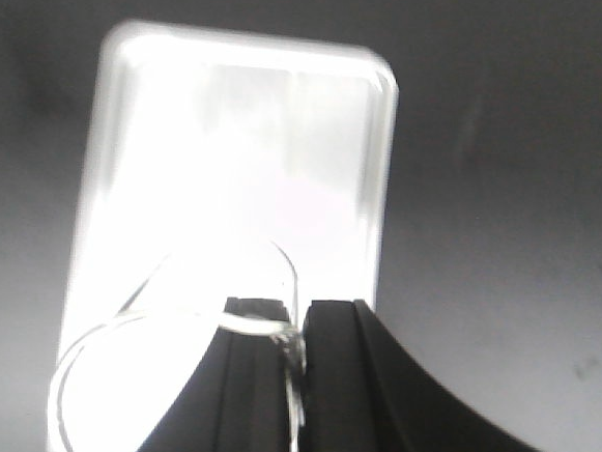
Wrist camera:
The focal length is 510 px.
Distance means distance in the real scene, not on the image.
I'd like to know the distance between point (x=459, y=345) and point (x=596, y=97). 15.2 centimeters
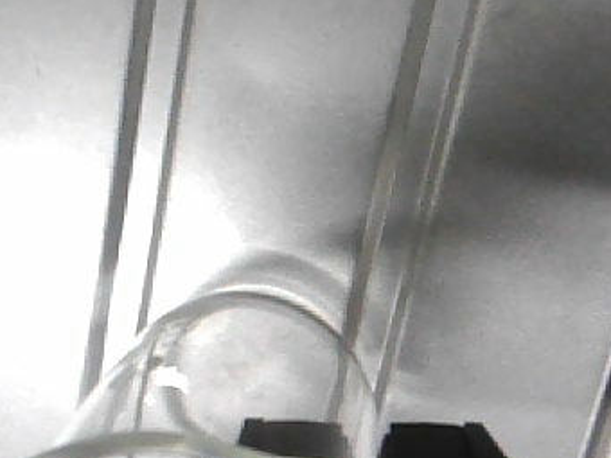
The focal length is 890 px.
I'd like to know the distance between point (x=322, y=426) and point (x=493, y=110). 6.0 centimeters
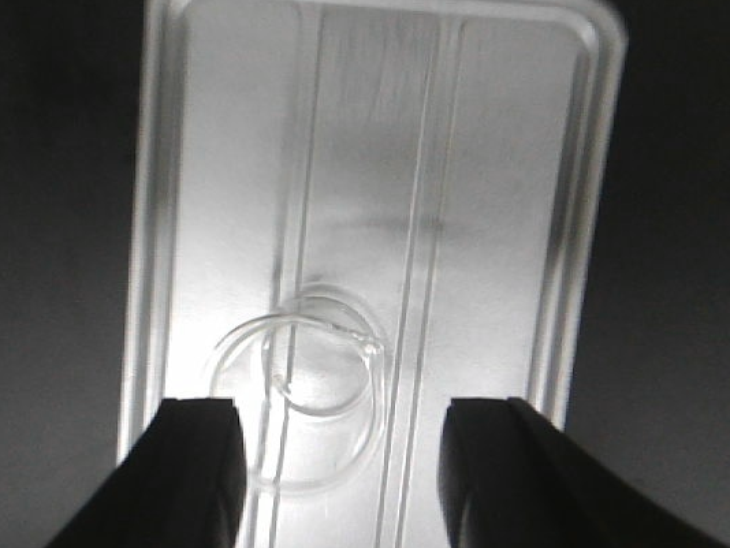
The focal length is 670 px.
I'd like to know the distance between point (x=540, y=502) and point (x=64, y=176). 20.1 centimeters
